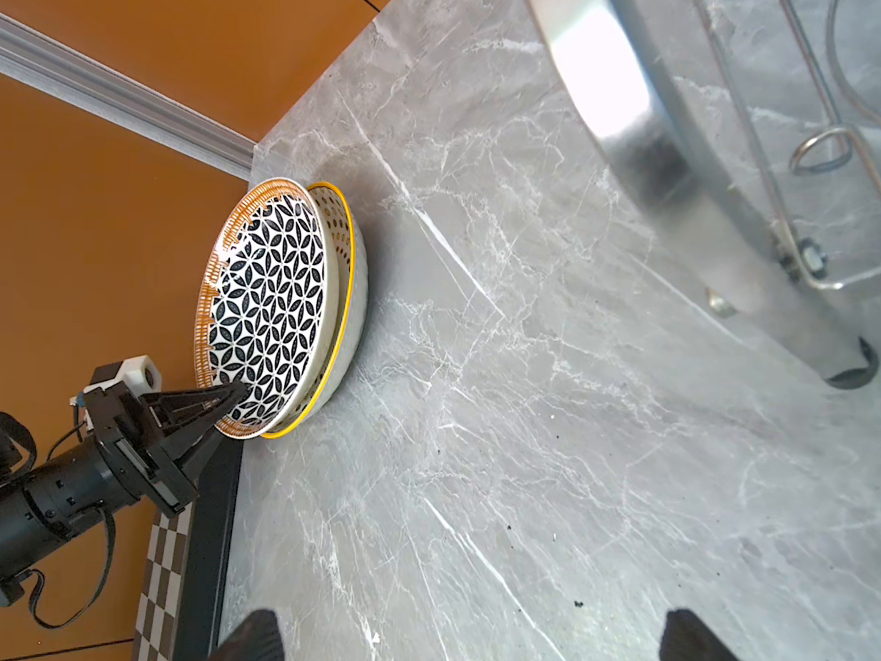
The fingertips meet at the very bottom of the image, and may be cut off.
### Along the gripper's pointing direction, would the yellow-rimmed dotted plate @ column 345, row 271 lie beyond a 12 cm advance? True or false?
true

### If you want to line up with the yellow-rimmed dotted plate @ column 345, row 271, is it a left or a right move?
left

